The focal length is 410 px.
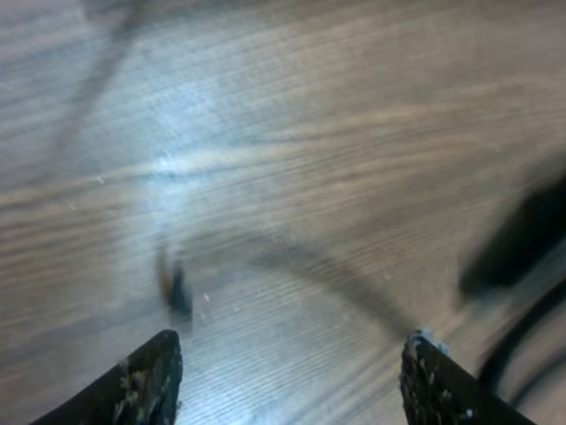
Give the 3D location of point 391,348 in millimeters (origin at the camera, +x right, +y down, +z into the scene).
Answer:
(79, 99, 293)

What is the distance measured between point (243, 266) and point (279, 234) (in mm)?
31

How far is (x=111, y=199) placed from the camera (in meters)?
0.222

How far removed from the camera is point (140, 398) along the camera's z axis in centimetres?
7.2

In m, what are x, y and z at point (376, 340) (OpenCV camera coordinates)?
(0.067, 0.091, 0.288)

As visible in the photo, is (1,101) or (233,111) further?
(233,111)

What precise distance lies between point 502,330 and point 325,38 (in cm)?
27.6

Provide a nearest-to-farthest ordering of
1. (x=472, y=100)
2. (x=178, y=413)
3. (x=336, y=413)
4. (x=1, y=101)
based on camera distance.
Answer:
(x=1, y=101), (x=178, y=413), (x=336, y=413), (x=472, y=100)

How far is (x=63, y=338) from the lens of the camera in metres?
0.215

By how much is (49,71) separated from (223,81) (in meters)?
0.090

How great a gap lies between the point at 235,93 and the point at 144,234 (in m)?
0.099

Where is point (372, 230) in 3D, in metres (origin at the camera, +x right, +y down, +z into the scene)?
(0.064, 0.013, 0.285)

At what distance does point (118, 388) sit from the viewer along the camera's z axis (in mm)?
67

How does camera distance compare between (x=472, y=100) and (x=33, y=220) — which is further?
(x=472, y=100)

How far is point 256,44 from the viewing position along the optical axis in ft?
0.820

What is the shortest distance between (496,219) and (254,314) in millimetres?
217

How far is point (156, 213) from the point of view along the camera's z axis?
0.757ft

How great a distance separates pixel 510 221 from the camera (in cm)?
33.5

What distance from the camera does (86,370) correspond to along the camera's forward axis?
22.0 centimetres

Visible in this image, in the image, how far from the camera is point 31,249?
20.9 cm

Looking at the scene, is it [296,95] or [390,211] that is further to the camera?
[390,211]

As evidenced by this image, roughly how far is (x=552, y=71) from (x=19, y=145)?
41.2 centimetres

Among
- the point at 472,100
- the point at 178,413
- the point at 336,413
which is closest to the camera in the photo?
the point at 178,413
